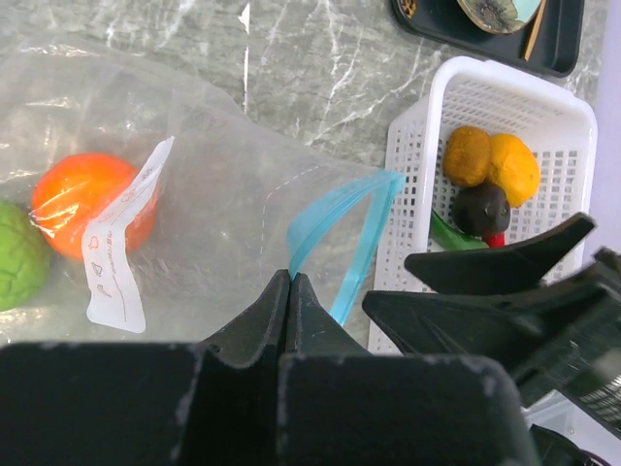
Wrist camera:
| point [346, 109] depth beyond the zip-top bag located at [223, 175] | 2.1 in. |
| 3D dist the zip-top bag located at [223, 175] to point [574, 377] | 11.3 in. |
| point [112, 169] z distance from camera | 10.0 in. |
| viewer distance to point [487, 301] | 7.3 in. |
| point [601, 346] to point [112, 169] straight line | 11.3 in. |
